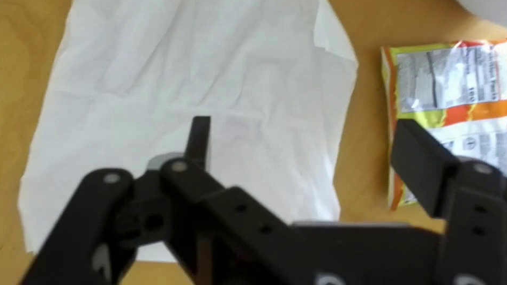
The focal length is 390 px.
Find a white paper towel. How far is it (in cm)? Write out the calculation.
Location: (206, 36)
Edge pixels: (48, 86), (343, 122)
Apparent size = sqrt((343 - 48)^2 + (122 - 86)^2) = 297 px
True size: about 19.8 cm
Depth = focal length * true size / apparent size = 390 * 19.8 / 297 = 26.0 cm
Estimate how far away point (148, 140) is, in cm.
25.0
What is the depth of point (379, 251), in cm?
8.7
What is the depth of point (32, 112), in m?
0.236
